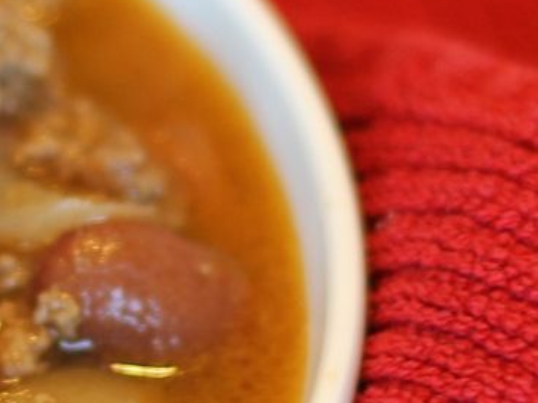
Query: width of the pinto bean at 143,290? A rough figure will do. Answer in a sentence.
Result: A grasp on the pinto bean at 143,290 requires a jaw opening of about 1 cm.
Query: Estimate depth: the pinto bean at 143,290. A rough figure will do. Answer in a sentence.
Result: From the lens, the pinto bean at 143,290 is about 22 cm away.
